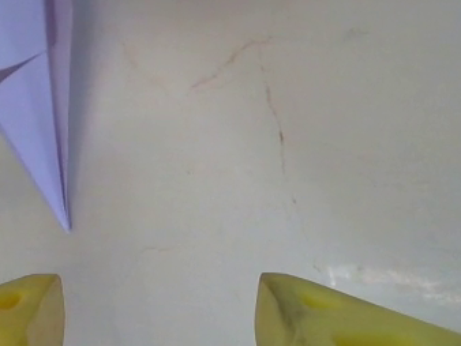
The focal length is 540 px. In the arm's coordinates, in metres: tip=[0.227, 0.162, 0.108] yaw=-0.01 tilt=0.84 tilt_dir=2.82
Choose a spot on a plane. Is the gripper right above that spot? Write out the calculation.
Plane: at (12, 41)
Going straight down, the gripper lands at: (402, 170)
Gap right in the image ≈ -0.190 m
Gap up in the image ≈ 0.024 m
Image right, in the arm's axes = (cos(yaw), sin(yaw)) = (cos(-0.01), sin(-0.01)) = (1.000, -0.010)
Image up, in the arm's axes = (-sin(yaw), cos(yaw)) = (0.010, 1.000)
Move = gap right * image right + gap up * image up = -0.190 * (1.000, -0.010) + 0.024 * (0.010, 1.000) = (-0.190, 0.026) m
New position = tip + move = (0.227, 0.162) + (-0.190, 0.026) = (0.037, 0.188) m
Length of the move = sqrt((-0.190)^2 + 0.026^2) = 0.192 m
Lined up (within 0.02 m)? 0.192 >= 0.02, so no
